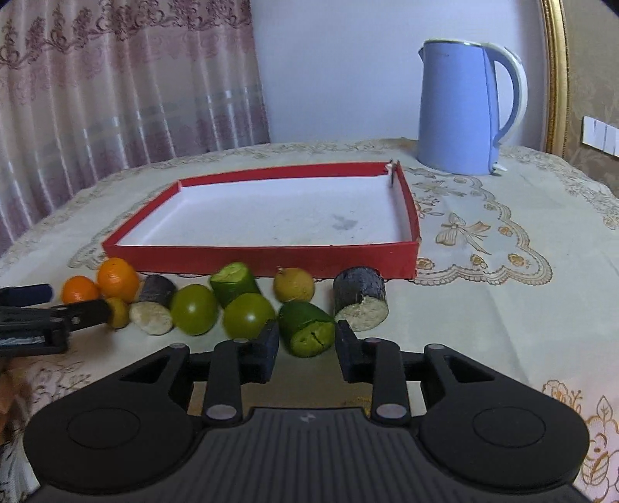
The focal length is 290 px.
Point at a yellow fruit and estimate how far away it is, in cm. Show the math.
Pixel: (294, 284)
Endpoints: (272, 285), (314, 284)
Size in pixels = sqrt((314 - 272)^2 + (285 - 284)^2) = 42 px
Actual size: about 2.9 cm
Depth = focal length * actual size / size in pixels = 290 * 2.9 / 42 = 20.0 cm
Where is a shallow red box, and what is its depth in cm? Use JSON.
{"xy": [263, 257], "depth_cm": 22.1}
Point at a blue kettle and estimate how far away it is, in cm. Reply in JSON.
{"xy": [460, 112], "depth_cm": 36.6}
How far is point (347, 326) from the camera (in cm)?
12.1
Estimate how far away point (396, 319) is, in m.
0.186
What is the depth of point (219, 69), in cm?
105.6
